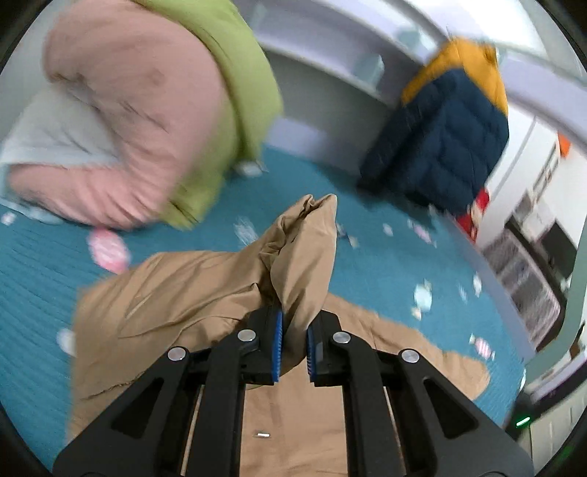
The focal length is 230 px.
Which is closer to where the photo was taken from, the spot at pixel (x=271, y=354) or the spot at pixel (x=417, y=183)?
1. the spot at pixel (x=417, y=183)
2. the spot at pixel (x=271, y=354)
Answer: 2
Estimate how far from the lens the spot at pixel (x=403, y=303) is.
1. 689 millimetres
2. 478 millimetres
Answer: 2
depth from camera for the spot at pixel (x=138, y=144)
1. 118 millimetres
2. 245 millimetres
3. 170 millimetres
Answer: 2
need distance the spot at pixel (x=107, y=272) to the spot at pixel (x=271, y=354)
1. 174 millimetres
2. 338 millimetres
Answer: 2
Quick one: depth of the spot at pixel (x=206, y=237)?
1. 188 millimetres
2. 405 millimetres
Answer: 2
